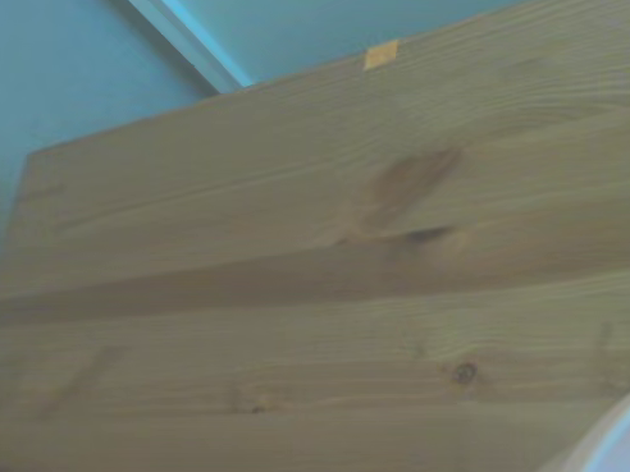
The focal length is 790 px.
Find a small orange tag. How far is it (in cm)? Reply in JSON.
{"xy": [380, 53], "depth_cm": 46.9}
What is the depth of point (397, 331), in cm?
38.4
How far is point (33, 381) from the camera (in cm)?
51.9
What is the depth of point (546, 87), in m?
0.40
